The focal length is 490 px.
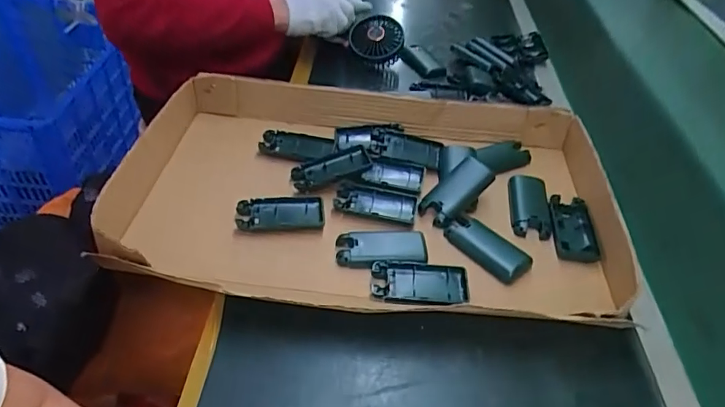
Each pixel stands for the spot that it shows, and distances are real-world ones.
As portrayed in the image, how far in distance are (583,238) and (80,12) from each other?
1.588 metres

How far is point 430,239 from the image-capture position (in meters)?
0.535

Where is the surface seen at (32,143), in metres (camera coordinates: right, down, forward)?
(-0.740, -0.135, 1.089)

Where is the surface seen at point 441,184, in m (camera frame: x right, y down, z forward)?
(0.090, -0.021, 0.555)

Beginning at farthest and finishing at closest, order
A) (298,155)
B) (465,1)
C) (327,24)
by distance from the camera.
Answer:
(465,1) > (327,24) > (298,155)

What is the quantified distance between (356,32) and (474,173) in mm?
366

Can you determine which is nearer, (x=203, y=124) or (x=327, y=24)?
(x=203, y=124)

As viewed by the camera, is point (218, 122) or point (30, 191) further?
point (30, 191)

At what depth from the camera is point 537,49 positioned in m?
0.860

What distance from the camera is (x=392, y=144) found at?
62.5 centimetres

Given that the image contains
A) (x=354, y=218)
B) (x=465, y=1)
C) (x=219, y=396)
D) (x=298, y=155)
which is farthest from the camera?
(x=465, y=1)

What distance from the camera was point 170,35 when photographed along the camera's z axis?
76.2 centimetres

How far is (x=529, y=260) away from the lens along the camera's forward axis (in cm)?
50.3

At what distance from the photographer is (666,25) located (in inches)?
49.70

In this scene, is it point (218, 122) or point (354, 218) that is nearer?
point (354, 218)

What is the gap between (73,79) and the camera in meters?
1.589

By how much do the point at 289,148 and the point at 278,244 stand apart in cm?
15.2

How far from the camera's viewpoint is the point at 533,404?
0.405 m

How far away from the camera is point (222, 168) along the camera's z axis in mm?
581

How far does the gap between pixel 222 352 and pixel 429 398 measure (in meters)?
0.181

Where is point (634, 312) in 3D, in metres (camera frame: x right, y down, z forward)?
(0.261, 0.105, 0.466)

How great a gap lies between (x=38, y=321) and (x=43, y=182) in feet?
2.462

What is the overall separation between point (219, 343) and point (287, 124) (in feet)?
1.065
